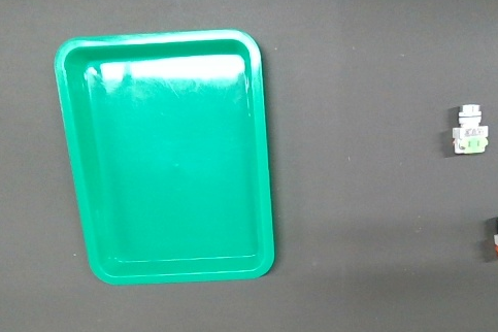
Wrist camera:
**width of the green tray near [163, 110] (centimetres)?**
26.6 cm

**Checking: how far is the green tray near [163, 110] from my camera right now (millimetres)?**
544 mm

